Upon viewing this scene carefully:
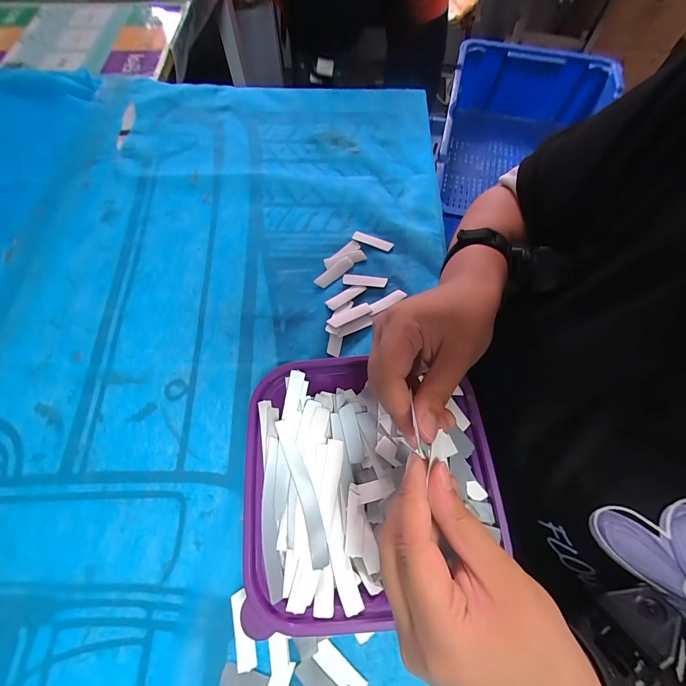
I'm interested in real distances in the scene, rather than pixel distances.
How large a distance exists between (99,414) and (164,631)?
0.185 m

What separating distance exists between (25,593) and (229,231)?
1.219 ft

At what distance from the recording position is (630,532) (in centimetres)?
18.5

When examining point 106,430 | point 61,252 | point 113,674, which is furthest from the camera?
point 61,252

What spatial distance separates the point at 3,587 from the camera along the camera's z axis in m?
0.247

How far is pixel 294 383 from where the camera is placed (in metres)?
0.266

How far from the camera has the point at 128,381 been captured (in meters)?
0.309

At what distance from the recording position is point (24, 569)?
25.2cm

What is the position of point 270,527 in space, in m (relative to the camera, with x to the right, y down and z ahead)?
(-0.053, 0.135, 0.232)

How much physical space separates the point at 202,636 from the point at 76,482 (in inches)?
6.48

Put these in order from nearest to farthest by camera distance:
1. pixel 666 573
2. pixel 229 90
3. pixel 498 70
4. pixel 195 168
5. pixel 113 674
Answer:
pixel 666 573
pixel 113 674
pixel 195 168
pixel 229 90
pixel 498 70

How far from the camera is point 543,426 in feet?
0.776

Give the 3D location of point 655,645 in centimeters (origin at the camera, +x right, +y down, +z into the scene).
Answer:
(16.1, 15.6, 16.5)

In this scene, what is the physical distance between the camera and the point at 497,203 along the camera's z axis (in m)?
0.316

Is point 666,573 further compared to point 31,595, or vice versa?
point 31,595

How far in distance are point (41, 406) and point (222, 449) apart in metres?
0.181

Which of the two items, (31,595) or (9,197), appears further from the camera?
(9,197)

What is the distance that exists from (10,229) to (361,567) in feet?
1.729

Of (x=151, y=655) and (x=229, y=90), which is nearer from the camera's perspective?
(x=151, y=655)

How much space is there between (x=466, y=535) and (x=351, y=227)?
12.87 inches

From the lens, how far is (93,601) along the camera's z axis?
0.243m

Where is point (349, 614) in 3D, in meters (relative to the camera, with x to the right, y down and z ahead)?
(0.004, 0.177, 0.208)

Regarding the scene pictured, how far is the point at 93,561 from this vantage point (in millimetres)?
253
